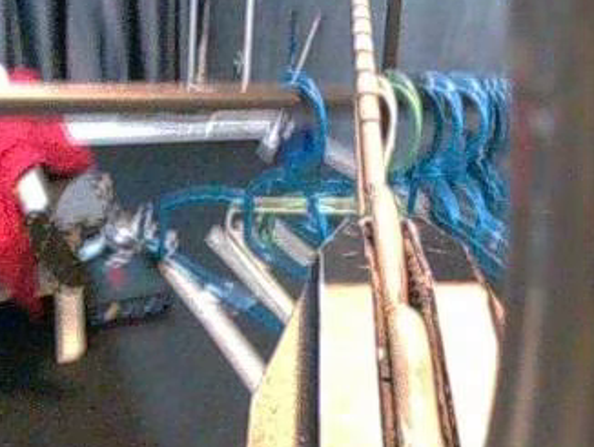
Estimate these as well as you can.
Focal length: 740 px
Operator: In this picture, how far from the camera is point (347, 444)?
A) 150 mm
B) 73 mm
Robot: B
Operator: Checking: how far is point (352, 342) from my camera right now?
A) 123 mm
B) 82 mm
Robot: B
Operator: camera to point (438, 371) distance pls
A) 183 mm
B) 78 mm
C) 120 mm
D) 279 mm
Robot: B
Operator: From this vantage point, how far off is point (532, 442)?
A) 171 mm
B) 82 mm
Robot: B
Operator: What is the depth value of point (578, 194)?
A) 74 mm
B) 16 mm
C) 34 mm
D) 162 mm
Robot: A
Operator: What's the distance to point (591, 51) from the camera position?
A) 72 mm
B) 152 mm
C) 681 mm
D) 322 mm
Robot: A
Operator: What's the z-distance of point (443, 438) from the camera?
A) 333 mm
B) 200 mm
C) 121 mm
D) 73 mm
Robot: D
